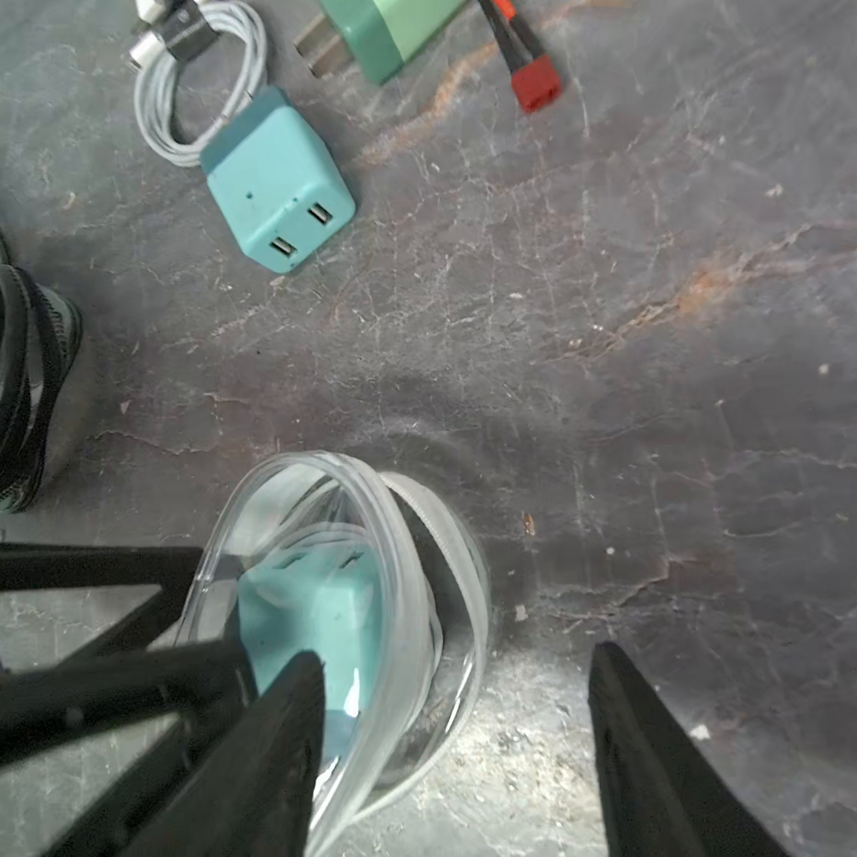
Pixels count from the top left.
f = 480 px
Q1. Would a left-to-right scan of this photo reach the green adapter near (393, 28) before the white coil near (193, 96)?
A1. no

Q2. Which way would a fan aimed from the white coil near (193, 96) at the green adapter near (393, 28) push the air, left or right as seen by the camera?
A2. right

